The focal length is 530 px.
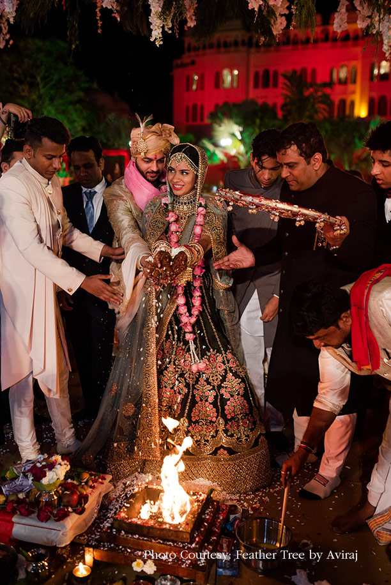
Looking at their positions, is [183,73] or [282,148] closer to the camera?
[282,148]

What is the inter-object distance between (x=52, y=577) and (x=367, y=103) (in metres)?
47.1

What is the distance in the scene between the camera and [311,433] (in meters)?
3.09

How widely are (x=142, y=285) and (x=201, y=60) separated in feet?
159

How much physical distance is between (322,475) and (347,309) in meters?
1.42

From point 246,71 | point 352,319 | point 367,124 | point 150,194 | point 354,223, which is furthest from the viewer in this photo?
point 246,71

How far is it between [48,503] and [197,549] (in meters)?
0.89

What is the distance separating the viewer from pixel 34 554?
2791 millimetres

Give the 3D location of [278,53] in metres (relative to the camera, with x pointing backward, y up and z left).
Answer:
(-46.12, 20.61, -7.15)

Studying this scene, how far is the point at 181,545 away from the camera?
107 inches

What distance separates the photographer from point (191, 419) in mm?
3537

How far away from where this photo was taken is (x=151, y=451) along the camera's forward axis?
3578mm

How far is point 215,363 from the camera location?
11.6 ft

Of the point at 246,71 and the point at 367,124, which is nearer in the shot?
the point at 367,124

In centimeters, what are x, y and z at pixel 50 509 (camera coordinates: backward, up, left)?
(-296, -120, 80)

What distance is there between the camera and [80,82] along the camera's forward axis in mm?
23281

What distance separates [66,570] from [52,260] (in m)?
1.88

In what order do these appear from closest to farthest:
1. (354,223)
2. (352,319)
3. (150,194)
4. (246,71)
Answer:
(352,319) < (354,223) < (150,194) < (246,71)

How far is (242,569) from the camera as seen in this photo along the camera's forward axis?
113 inches

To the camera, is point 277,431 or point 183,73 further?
point 183,73

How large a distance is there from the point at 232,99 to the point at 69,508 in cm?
4838

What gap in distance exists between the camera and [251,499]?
3488 mm

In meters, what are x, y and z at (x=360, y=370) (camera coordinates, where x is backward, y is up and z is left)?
(-2.96, -0.43, -0.92)
